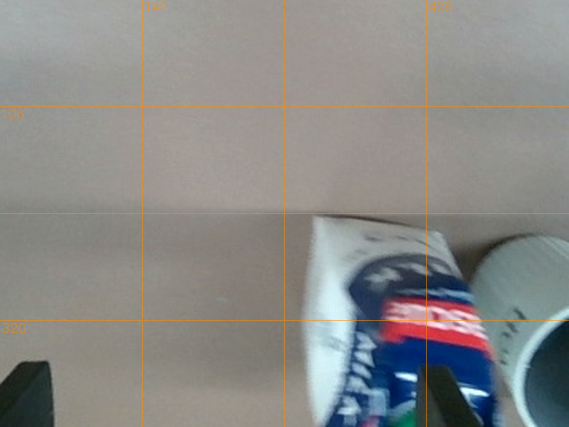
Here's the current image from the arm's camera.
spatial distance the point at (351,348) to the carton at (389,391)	6.1 cm
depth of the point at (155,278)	38.4 cm
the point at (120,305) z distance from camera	39.0 cm
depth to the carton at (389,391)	19.9 cm
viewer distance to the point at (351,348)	25.9 cm
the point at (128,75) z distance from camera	35.0 cm
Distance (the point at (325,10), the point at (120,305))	21.8 cm
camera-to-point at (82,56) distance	34.8 cm
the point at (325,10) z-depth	33.5 cm
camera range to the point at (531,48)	33.6 cm
